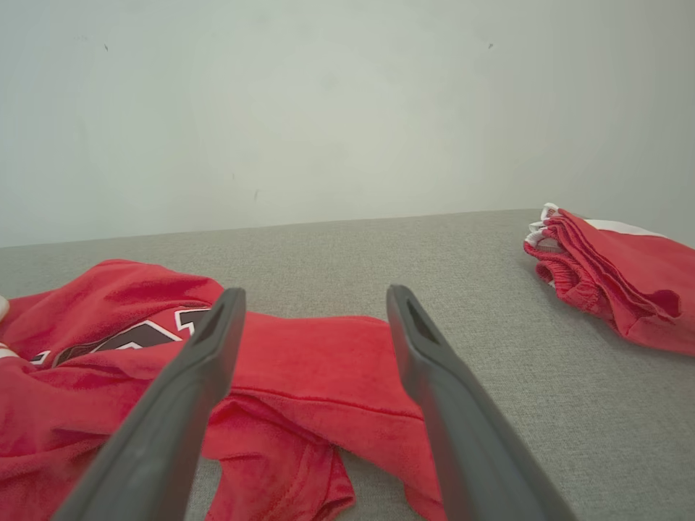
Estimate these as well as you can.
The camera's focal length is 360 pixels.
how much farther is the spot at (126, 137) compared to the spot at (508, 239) Approx. 18.0 cm.
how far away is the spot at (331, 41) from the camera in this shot Approx. 54.1 cm.
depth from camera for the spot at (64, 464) Approx. 16.1 cm.
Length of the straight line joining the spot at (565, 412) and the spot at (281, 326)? Approx. 17.6 cm.
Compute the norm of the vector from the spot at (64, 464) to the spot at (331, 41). Approx. 58.3 cm.
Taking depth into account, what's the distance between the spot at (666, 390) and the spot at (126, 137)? Approx. 73.6 cm.
